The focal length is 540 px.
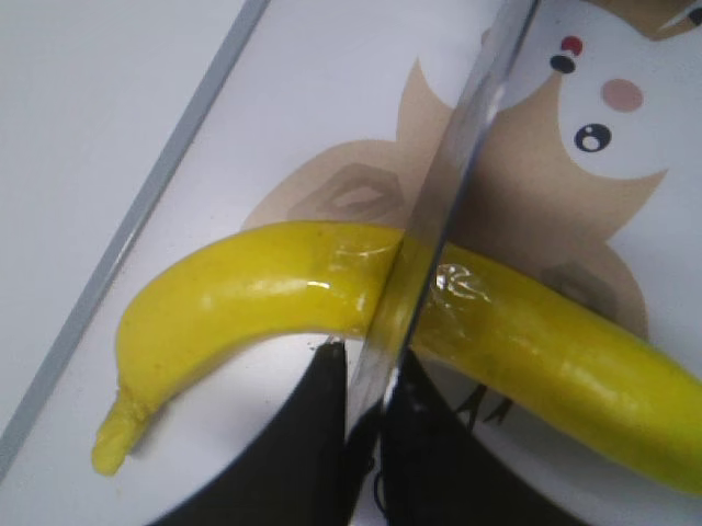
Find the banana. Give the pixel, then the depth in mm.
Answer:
[264,289], 143 mm

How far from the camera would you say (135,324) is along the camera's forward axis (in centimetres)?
15.1

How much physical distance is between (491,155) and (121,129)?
0.124 meters

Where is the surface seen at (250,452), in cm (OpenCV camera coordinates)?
(-1.5, 3.0, 7.9)

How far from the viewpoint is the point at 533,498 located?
67 mm

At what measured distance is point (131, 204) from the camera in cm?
18.1

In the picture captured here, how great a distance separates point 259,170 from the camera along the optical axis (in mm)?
178

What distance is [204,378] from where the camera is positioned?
173 millimetres

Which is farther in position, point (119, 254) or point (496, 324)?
point (119, 254)

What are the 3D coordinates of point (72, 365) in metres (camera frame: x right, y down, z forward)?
(-0.090, 0.039, 0.176)

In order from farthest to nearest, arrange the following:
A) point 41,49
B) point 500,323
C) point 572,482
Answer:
point 41,49 → point 572,482 → point 500,323

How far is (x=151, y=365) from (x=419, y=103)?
0.115m

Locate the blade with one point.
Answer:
[461, 144]

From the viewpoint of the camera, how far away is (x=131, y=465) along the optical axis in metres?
0.172

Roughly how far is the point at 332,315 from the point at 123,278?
0.079 metres

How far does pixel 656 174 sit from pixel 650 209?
11 millimetres

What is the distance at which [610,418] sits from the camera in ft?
0.439

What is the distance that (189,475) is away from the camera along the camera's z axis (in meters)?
0.170
